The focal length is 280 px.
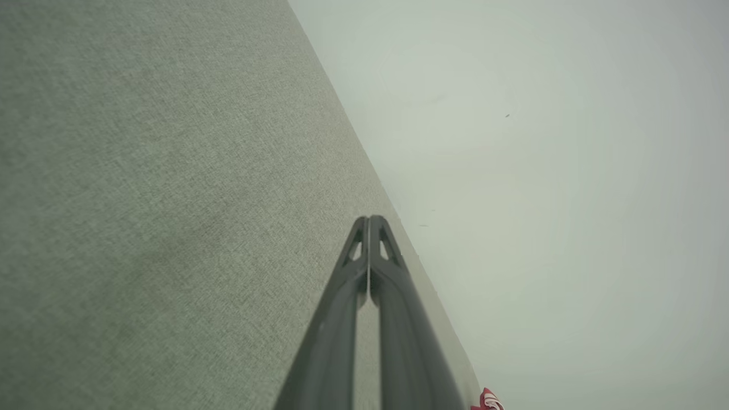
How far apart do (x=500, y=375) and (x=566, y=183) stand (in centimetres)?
61.1

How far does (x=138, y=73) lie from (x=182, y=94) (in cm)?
2.6

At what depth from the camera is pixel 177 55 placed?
19.0 centimetres

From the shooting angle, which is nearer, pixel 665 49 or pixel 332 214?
pixel 332 214

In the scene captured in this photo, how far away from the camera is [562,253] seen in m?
0.631

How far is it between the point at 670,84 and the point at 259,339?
2.173 feet

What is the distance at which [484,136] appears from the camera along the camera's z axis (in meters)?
0.541

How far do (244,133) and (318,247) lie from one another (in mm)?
117

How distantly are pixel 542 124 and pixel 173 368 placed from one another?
627 mm

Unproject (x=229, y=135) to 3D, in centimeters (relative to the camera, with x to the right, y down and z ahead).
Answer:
(-10.3, -6.2, 20.9)

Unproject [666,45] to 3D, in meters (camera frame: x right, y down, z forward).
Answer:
(0.457, -0.262, 0.389)

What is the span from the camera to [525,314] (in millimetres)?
707

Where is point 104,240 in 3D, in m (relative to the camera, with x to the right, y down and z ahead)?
(-0.122, 0.011, 0.124)

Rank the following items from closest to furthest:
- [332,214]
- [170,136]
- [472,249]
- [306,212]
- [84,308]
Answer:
[84,308] < [170,136] < [306,212] < [332,214] < [472,249]

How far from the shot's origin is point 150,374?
126mm

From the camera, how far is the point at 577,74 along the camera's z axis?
46.6cm

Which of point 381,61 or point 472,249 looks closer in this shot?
point 381,61

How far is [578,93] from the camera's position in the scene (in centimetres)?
48.0

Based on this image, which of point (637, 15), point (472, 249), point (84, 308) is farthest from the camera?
point (472, 249)

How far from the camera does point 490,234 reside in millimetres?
638

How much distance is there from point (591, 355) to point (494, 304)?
278 mm

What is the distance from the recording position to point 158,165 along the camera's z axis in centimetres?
15.5

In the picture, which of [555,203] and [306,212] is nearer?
[306,212]
